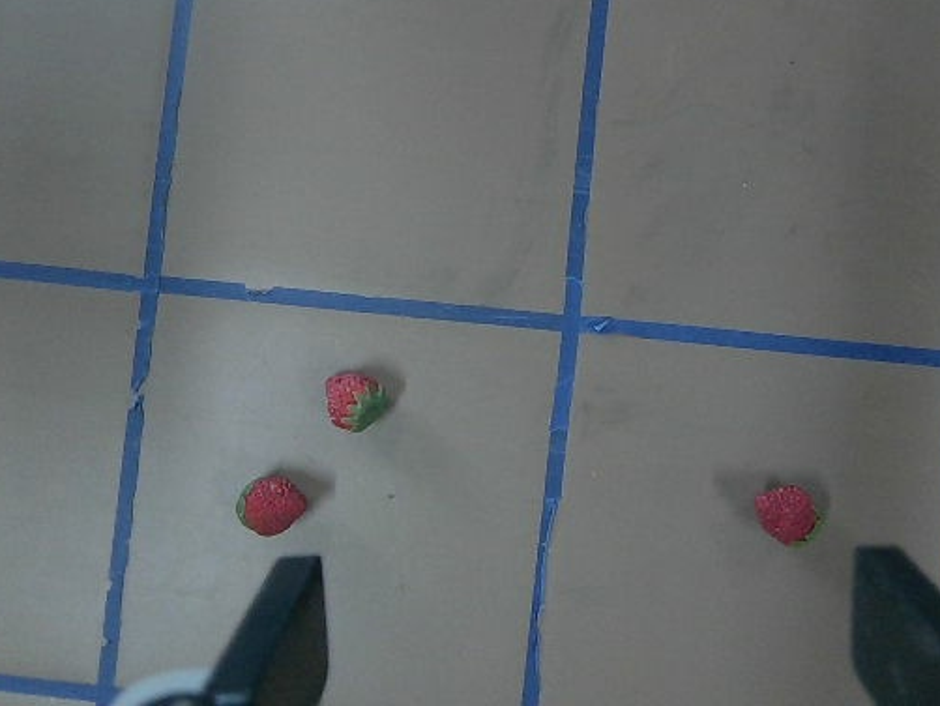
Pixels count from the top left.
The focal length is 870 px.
Ignoring sideways offset, the strawberry at <272, 504> is ahead of the fingertips along the gripper's pointing direction by 306 millimetres.
To be in line with the strawberry at <272, 504>, the fingertips should slide 150 millimetres to the left.
